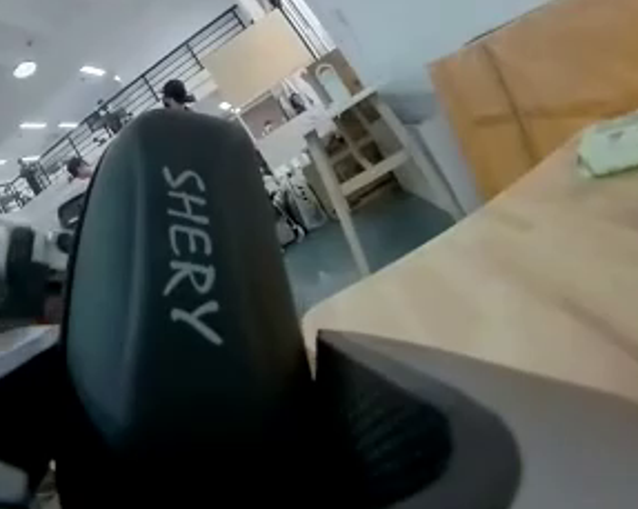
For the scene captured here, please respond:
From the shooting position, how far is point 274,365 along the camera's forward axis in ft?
0.316

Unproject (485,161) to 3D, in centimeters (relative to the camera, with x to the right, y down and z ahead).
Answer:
(61.2, -30.1, 121.1)

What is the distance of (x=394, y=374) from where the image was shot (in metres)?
0.094

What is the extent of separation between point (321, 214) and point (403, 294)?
2.059 metres

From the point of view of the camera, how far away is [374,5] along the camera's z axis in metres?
1.339

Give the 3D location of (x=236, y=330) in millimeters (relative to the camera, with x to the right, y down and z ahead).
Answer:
(-21, 21, 90)

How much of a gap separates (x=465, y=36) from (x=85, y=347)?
1295 millimetres

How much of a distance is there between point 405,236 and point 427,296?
1.243 metres

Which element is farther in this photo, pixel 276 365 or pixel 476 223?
pixel 476 223

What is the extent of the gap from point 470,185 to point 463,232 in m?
0.874

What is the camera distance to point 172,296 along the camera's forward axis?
82 mm

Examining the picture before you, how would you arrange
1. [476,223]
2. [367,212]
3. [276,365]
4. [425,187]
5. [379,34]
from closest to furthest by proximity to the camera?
[276,365] → [476,223] → [379,34] → [425,187] → [367,212]

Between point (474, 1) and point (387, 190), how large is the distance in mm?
1646

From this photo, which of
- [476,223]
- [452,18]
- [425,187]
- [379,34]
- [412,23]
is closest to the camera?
[476,223]

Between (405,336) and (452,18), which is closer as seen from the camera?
(405,336)

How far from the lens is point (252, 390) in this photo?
90 millimetres

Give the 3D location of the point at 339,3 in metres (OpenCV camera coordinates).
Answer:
(0.212, -1.381, 1.622)

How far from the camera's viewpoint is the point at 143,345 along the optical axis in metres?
0.076

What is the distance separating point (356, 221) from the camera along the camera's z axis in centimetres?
228.6

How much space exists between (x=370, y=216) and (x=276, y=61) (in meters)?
1.752

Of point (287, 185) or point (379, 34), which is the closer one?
point (379, 34)

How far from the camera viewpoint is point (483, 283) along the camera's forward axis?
1.736ft

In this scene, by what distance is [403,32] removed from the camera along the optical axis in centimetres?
130.4
